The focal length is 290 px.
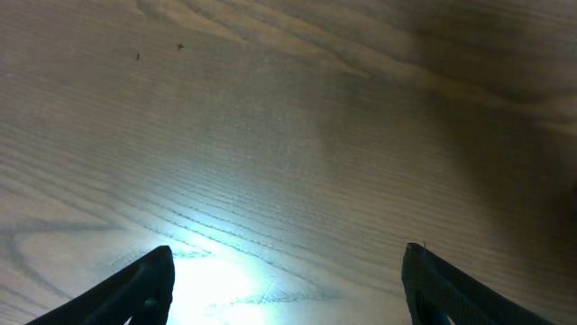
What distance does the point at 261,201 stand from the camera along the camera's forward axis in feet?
0.806

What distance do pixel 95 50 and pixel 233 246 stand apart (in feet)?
0.684

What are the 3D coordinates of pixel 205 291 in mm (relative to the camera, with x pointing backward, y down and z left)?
(-246, 110, 68)

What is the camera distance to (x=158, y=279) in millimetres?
84

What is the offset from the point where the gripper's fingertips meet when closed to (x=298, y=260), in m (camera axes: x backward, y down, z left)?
(-0.149, 0.048, -0.011)

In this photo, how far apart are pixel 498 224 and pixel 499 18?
170mm

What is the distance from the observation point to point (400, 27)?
0.244 metres

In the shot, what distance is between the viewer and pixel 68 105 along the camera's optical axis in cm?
25.3

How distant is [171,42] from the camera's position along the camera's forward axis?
251 millimetres

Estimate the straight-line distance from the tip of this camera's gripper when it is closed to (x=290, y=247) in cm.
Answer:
15.4

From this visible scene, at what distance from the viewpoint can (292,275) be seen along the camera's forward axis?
244 millimetres

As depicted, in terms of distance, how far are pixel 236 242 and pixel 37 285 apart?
17.9cm

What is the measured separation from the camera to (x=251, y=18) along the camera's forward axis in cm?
24.9

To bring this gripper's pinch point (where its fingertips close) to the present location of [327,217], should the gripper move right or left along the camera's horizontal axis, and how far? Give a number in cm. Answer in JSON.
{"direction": "right", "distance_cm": 3.5}

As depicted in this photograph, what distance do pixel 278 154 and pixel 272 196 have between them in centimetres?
3.5

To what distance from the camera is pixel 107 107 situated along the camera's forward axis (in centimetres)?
25.2

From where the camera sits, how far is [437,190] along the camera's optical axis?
0.789ft

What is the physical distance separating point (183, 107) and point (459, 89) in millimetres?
232

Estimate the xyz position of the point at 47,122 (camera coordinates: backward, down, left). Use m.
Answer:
(-0.253, -0.034, 0.208)

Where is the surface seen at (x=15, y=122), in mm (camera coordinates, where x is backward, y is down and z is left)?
(-254, -34, 237)

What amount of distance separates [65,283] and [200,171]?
0.501 feet

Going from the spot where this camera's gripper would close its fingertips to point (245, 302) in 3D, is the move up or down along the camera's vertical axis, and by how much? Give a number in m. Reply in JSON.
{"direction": "down", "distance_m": 0.084}
